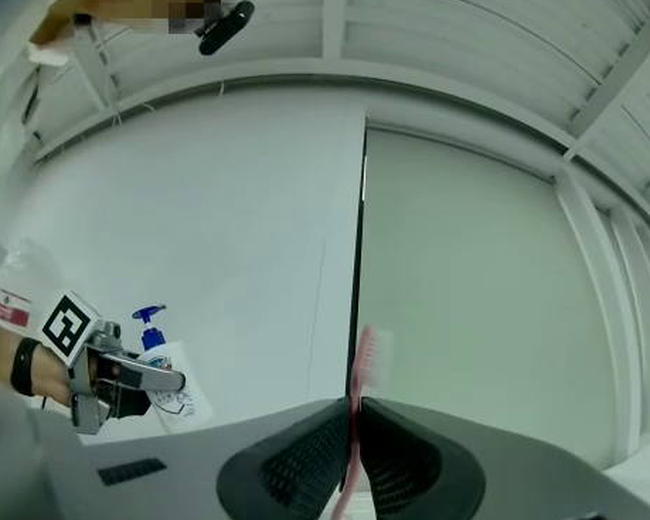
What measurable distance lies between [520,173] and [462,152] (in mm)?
517

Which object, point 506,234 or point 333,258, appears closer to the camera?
point 333,258

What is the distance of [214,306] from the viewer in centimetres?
59.9

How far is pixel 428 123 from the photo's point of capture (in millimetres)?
1215

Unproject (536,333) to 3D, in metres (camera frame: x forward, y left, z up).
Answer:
(0.662, -0.968, -0.306)

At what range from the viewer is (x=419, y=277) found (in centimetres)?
80.7

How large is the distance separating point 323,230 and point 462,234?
2.256 feet

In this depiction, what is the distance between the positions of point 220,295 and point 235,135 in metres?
0.837

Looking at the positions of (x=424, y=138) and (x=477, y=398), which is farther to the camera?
(x=424, y=138)

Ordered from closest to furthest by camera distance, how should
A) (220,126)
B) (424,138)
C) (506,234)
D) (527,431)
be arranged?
(527,431) < (506,234) < (220,126) < (424,138)

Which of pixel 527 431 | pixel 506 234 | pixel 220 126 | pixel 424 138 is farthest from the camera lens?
pixel 424 138

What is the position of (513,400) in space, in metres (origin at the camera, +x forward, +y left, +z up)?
(0.538, -0.749, -0.544)

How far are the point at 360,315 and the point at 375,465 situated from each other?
2.224 feet

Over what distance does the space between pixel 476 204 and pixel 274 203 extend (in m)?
1.033

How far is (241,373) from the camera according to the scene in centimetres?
50.8

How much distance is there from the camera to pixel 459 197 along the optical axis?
102.5cm

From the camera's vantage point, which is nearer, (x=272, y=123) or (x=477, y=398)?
(x=477, y=398)

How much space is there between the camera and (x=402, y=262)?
838 mm

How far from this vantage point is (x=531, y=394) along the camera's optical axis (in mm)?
536

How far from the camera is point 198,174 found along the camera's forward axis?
2.881 ft

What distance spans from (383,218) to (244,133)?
80.1cm

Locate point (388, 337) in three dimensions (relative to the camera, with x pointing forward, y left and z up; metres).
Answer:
(0.681, -0.217, -0.267)

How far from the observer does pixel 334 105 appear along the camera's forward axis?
1127 mm
